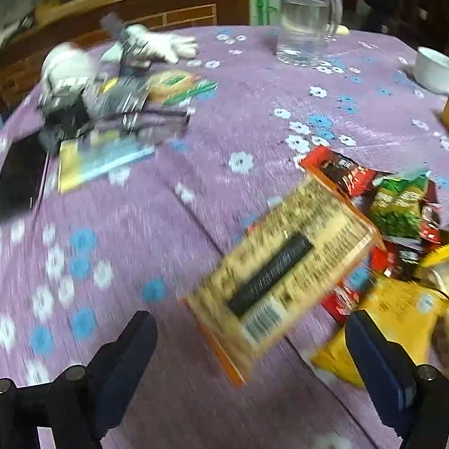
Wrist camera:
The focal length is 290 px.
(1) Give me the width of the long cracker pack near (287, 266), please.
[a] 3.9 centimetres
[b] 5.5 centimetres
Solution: [b]
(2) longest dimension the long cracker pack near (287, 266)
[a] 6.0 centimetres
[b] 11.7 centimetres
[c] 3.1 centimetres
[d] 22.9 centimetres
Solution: [b]
